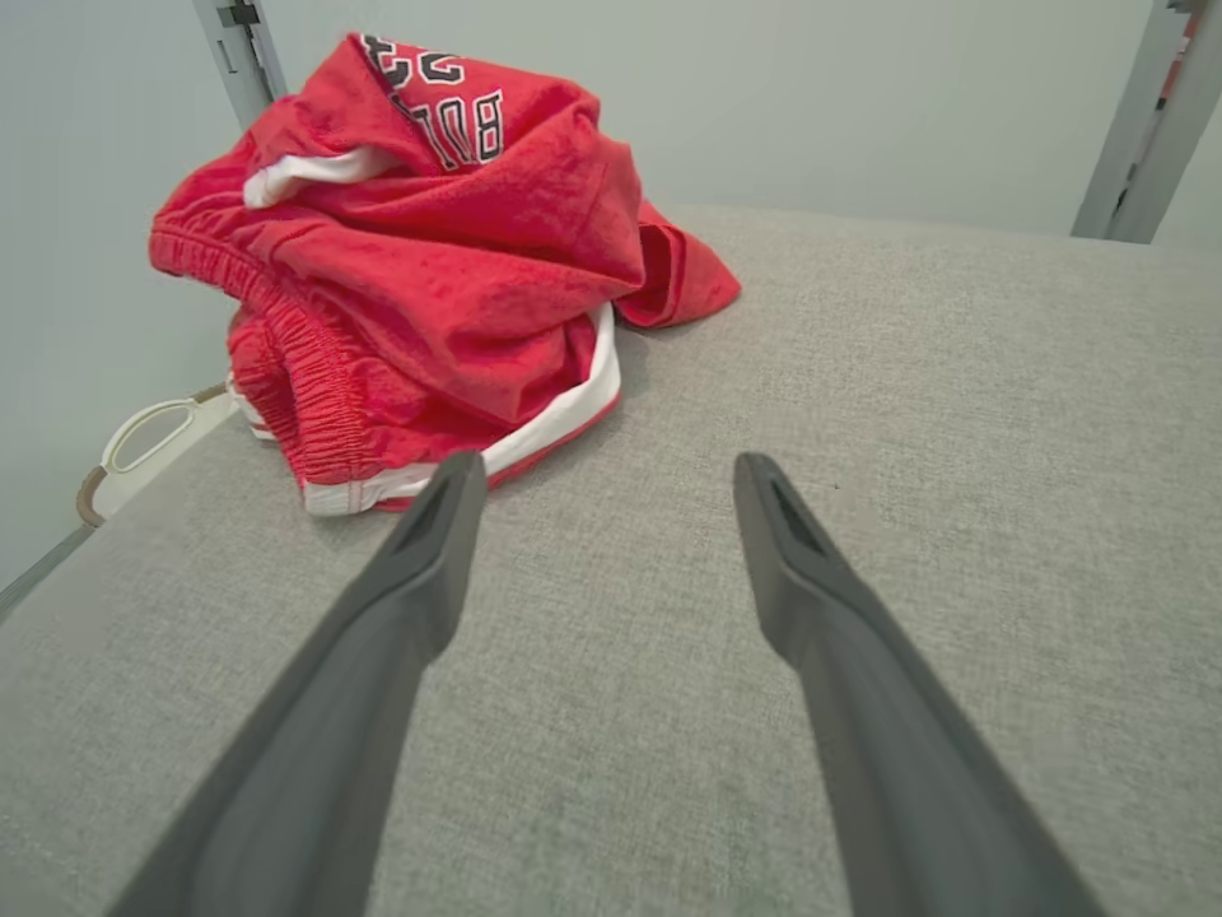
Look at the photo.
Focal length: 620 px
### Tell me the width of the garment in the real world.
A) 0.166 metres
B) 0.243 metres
A) 0.166 metres

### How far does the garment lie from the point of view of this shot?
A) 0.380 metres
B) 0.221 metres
B) 0.221 metres

